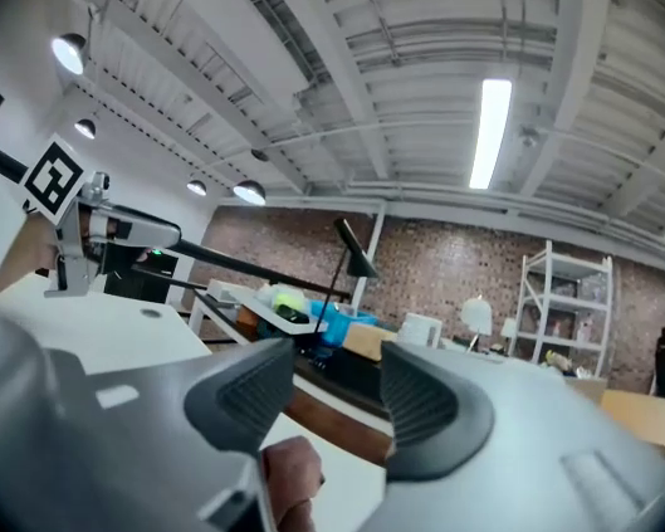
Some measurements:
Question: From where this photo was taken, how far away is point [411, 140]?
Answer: Approximately 1.96 m.

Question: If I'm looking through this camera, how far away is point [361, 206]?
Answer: Roughly 3.09 m.

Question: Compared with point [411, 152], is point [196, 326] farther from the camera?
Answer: No.

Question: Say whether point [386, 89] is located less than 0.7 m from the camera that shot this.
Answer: No.

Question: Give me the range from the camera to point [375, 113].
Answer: Somewhere near 1.70 m.

